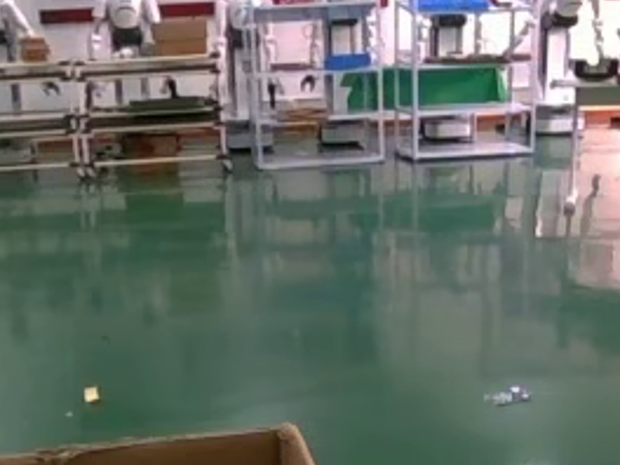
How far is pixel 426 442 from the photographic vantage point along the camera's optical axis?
8.149 feet

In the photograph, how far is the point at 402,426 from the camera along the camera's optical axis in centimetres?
257.9

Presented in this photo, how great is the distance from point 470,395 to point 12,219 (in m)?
3.259

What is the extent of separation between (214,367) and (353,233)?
1827 mm

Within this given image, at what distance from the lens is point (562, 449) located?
2.450 metres

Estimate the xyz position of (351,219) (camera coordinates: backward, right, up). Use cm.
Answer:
(-499.6, 21.1, 5.9)

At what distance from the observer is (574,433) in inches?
100.14

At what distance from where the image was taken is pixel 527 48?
647.3 centimetres

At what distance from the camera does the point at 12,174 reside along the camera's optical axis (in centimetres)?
646.0

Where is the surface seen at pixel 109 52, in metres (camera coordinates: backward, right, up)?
(-6.387, -1.379, 1.217)

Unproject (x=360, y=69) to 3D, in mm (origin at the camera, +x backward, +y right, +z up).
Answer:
(-6108, 311, 1029)

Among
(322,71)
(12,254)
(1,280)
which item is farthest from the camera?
(322,71)

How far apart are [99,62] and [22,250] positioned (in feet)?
6.670

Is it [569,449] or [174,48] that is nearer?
[569,449]

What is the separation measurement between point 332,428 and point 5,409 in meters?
0.998

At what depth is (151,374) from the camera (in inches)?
116.46

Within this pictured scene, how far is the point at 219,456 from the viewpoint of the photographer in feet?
1.341

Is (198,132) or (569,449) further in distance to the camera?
(198,132)

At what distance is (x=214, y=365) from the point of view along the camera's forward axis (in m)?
3.042

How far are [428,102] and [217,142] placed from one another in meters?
1.443

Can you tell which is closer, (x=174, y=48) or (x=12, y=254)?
(x=12, y=254)

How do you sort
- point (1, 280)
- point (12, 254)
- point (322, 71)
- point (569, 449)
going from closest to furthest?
point (569, 449) → point (1, 280) → point (12, 254) → point (322, 71)

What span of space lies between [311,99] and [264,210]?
151.2 cm
